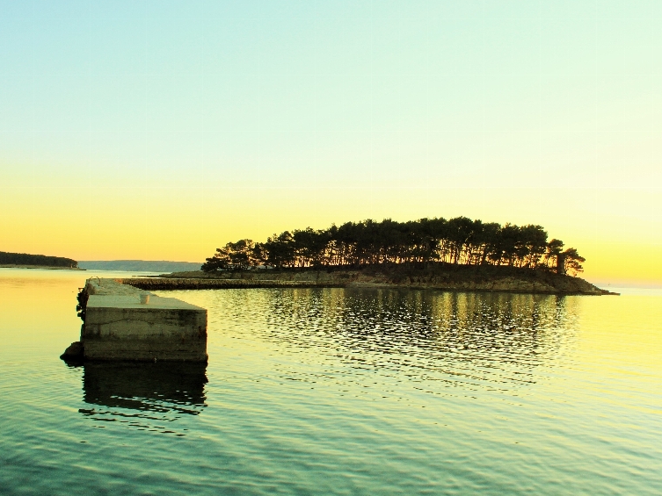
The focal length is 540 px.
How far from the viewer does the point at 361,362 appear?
30.2m

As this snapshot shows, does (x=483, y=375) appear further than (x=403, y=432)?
Yes

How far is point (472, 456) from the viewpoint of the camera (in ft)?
48.4

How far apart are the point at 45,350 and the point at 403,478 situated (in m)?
25.6

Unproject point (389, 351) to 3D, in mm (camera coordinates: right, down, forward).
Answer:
(3733, 6659, 34765)

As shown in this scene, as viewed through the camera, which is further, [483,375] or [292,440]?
[483,375]

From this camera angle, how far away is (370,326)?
5046 cm

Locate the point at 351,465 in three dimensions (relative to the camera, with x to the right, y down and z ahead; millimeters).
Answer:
(510, 5434, 13555)

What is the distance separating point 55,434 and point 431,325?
4203cm

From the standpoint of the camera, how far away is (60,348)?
3257 centimetres

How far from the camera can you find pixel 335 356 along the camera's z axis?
31.9 meters

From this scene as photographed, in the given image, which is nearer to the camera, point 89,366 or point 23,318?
point 89,366

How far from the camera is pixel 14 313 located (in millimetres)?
51603

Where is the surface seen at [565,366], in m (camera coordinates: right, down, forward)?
(14.13, 7.15, 32.41)

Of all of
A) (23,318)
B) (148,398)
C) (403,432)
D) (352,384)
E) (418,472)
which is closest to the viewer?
(418,472)

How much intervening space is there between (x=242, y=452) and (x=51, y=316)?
4534 cm

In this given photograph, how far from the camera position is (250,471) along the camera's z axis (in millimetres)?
12817

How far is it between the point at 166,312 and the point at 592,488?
822 inches

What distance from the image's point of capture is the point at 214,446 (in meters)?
14.7

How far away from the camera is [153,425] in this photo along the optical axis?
55.1 ft

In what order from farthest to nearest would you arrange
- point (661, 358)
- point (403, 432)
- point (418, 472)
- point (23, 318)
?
point (23, 318) > point (661, 358) > point (403, 432) > point (418, 472)

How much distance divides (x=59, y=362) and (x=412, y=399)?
17708mm

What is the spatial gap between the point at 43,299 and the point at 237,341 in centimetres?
4878
